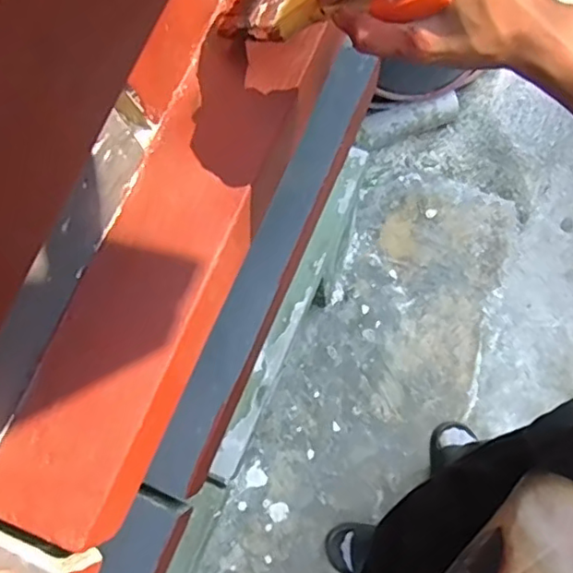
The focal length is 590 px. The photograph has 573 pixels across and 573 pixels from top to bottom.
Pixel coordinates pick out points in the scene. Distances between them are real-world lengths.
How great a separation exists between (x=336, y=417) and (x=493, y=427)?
1.267 feet

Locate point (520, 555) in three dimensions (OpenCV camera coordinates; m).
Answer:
(0.126, 0.144, 0.311)

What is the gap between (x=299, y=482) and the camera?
1.425 meters

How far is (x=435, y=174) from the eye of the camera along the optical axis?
1565mm

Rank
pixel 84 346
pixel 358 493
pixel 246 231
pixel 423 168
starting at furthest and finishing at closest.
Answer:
pixel 423 168 > pixel 358 493 > pixel 246 231 > pixel 84 346

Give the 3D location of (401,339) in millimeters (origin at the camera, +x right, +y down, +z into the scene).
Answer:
(291, 133, 1483)

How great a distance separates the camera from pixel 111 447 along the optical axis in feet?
1.375

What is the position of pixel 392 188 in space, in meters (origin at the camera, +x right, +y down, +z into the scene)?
(0.277, -0.255, 1.537)

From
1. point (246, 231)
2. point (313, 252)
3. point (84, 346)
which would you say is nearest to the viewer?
point (84, 346)

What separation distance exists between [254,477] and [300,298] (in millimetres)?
629

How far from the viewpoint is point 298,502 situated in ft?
4.648

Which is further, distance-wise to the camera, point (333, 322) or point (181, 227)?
point (333, 322)

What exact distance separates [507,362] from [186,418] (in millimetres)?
1029

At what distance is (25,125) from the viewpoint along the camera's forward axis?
201 mm

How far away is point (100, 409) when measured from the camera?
1.398 ft

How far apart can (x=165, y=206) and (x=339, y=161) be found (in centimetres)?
37.8

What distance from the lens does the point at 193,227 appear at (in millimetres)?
449

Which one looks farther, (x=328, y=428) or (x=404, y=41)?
(x=328, y=428)

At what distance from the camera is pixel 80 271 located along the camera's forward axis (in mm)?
442

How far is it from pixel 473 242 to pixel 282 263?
2.927 ft

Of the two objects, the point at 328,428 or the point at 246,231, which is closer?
the point at 246,231

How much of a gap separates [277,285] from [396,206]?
0.878 metres

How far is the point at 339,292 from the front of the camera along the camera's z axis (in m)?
1.514
